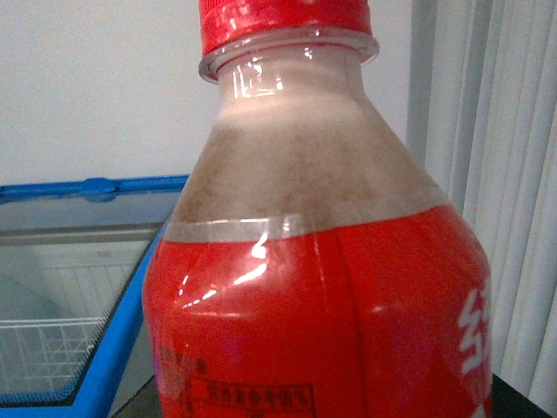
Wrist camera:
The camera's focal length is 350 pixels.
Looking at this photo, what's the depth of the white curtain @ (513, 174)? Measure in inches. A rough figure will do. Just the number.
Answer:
18
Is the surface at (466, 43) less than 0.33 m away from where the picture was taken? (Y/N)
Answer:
N
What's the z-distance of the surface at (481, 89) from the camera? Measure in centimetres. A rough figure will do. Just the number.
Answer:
54
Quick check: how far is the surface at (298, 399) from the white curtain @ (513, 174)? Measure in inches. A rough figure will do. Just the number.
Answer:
20
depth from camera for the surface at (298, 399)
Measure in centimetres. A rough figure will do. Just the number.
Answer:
6
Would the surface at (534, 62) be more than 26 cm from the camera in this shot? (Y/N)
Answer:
Y
